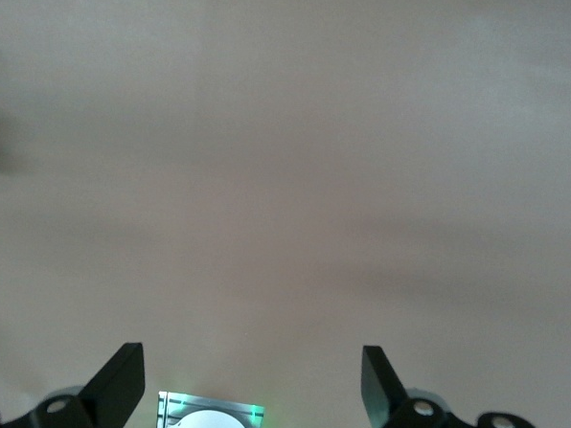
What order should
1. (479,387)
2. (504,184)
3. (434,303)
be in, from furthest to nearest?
1. (479,387)
2. (434,303)
3. (504,184)

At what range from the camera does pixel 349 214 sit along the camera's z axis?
1.862 feet

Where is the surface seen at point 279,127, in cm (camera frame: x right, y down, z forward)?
(-0.9, -12.3, 53.3)

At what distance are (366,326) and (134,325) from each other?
39.5 centimetres

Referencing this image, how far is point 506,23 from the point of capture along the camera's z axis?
493 millimetres

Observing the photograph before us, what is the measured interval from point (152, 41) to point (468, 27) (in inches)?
16.69

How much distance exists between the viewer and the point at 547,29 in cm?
49.5

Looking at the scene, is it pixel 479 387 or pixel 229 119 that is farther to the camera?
pixel 479 387

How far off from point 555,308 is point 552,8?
1.482ft

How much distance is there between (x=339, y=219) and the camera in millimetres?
570

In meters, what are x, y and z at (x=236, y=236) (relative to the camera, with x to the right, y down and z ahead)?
(-0.077, 0.034, 0.579)

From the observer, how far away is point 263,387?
65.9 centimetres

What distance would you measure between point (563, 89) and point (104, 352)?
0.829 meters

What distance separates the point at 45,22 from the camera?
1.636 feet

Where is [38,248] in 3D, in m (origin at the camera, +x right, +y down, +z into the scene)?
(-0.400, 0.056, 0.590)

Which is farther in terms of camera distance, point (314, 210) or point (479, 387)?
point (479, 387)

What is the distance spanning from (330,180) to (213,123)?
18.9 centimetres

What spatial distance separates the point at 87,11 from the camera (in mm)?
494

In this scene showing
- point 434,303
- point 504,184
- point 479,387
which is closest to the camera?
point 504,184

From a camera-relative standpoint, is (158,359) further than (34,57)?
Yes

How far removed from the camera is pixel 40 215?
57.5 cm

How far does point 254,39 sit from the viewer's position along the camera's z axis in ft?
1.646

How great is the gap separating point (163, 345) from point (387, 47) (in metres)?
0.589
